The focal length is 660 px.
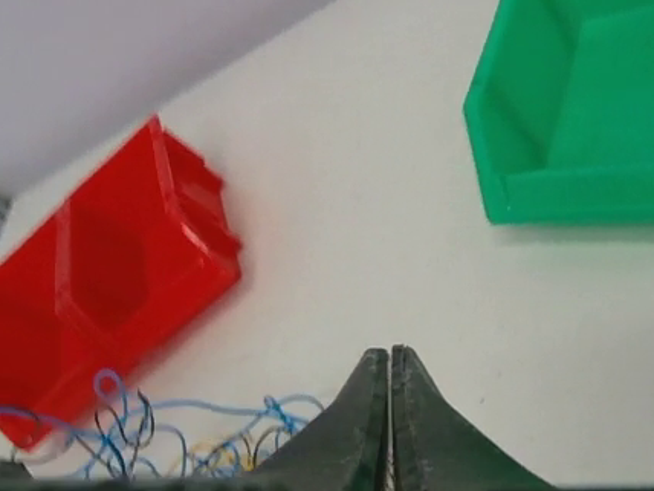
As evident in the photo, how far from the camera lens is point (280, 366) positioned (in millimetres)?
452

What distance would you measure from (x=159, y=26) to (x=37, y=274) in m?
0.289

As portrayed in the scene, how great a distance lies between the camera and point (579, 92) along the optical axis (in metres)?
0.401

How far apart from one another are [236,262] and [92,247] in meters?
0.138

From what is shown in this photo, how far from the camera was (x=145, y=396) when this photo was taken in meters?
0.533

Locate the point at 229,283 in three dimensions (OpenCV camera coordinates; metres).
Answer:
(-0.071, 0.029, 0.505)

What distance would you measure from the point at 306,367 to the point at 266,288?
89mm

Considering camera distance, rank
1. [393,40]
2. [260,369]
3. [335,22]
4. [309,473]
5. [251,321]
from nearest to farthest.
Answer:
[309,473], [260,369], [251,321], [393,40], [335,22]

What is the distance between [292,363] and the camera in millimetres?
446

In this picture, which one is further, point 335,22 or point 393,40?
point 335,22

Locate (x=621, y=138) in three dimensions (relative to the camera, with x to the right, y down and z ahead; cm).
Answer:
(16.9, -6.2, 36.6)

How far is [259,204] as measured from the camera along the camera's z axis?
0.567m

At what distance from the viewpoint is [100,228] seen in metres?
0.614

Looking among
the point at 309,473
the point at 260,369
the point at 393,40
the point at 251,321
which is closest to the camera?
the point at 309,473

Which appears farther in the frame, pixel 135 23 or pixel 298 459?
pixel 135 23

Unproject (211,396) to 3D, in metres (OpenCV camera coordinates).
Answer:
(-0.082, 0.110, 0.481)

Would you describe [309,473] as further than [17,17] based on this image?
No

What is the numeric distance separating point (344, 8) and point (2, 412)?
468 millimetres

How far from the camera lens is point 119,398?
0.555m

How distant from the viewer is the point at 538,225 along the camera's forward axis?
1.226ft

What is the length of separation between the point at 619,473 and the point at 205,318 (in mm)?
344

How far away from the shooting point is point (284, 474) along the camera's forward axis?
0.247 ft

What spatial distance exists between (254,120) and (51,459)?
35.1cm
